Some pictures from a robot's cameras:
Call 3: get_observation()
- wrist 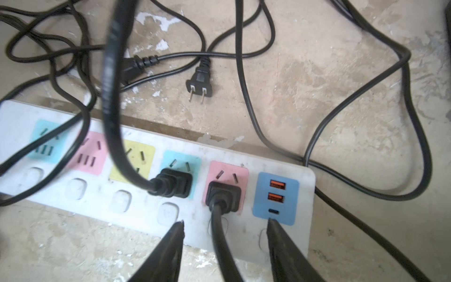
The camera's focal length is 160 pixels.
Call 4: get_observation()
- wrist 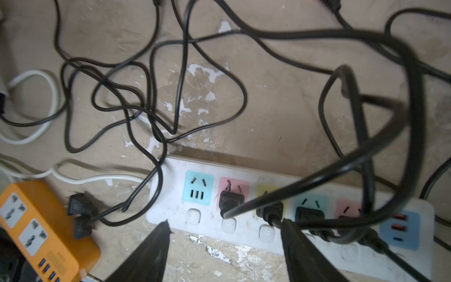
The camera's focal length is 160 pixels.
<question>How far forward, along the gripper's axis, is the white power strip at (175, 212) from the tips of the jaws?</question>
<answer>70 millimeters</answer>
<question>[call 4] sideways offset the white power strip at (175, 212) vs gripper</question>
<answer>59 millimeters left</answer>
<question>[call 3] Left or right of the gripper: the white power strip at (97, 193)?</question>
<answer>left</answer>
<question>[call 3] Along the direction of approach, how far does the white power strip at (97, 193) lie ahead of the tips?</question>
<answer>39 millimeters</answer>
